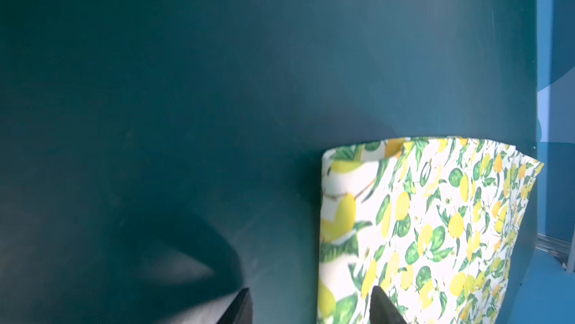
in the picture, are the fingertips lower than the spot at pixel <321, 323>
No

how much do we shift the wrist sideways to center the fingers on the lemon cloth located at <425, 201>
Right 3.7 in

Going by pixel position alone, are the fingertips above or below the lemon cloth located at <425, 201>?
Below

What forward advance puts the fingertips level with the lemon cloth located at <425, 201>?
3.4 in

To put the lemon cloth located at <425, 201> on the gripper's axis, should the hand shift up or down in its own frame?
Down

